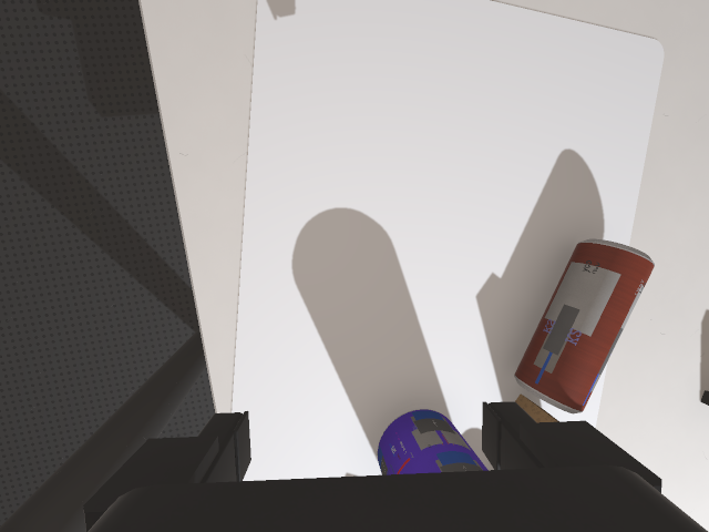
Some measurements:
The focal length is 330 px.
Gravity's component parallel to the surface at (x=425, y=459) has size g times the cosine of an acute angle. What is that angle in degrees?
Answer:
0 deg
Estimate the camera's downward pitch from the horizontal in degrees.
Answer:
79 deg
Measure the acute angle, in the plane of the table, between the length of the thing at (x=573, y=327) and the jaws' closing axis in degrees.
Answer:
64 deg
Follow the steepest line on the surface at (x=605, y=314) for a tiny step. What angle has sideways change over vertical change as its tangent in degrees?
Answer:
70 deg
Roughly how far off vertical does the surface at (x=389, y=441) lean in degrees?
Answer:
0 deg
